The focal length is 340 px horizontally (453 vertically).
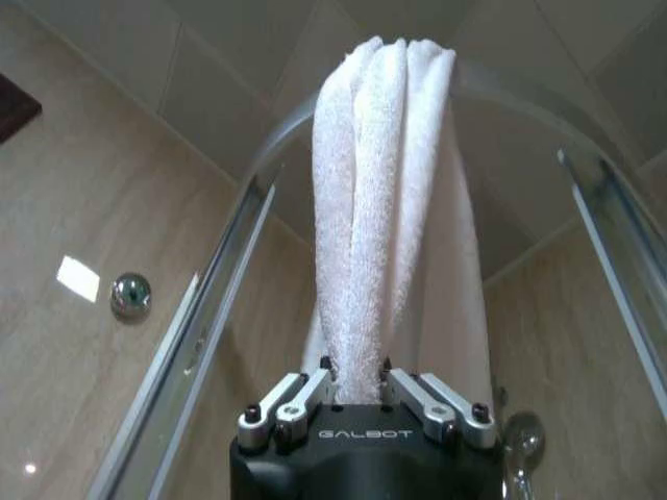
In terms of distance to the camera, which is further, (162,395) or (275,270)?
(275,270)

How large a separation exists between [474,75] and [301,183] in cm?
70.5

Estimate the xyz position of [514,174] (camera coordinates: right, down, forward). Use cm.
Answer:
(52.4, -18.0, 99.1)

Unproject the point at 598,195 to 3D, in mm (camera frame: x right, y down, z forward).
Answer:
(434, -75, 554)

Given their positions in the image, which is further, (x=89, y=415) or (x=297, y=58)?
(x=297, y=58)

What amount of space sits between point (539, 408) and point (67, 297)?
1.205 metres

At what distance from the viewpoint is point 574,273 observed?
3.196ft

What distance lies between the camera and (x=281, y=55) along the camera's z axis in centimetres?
94.8

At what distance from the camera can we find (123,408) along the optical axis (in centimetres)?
75.7

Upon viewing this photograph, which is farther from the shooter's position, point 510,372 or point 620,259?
point 510,372

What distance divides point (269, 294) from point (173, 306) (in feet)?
0.981

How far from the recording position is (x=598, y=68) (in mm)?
810

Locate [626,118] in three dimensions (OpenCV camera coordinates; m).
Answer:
(0.741, -0.264, 0.856)

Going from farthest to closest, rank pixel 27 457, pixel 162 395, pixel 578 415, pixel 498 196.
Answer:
pixel 498 196
pixel 578 415
pixel 27 457
pixel 162 395

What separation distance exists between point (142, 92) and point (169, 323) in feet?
1.984

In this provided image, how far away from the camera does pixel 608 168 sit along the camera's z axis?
553 millimetres

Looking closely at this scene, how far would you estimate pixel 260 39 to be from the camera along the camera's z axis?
0.937m

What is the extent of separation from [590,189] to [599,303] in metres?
0.455

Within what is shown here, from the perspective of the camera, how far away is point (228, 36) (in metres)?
0.950

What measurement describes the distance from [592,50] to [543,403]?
0.671 meters

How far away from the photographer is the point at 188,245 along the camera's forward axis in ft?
3.353

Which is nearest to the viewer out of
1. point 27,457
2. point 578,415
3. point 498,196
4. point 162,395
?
point 162,395

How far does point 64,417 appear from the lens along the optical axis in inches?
27.25
